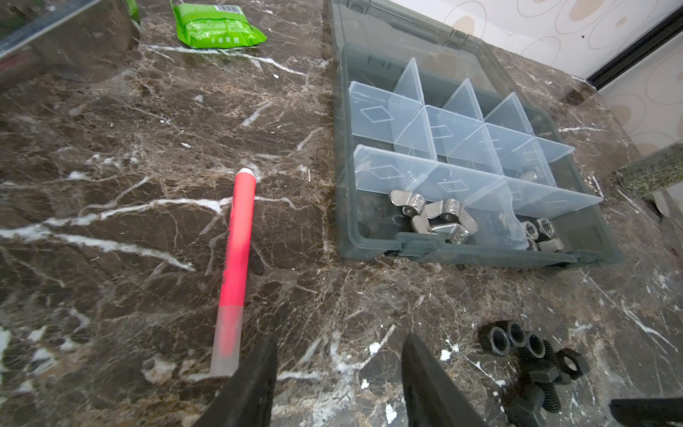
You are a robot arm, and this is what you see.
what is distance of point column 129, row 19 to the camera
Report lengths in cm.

roughly 19.3 cm

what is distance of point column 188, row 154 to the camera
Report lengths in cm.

roughly 19.6 cm

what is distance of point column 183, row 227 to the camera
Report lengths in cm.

roughly 17.3 cm

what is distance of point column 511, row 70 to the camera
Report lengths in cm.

roughly 46.5 cm

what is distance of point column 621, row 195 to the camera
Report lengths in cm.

roughly 40.2 cm

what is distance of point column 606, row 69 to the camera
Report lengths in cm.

roughly 58.9 cm

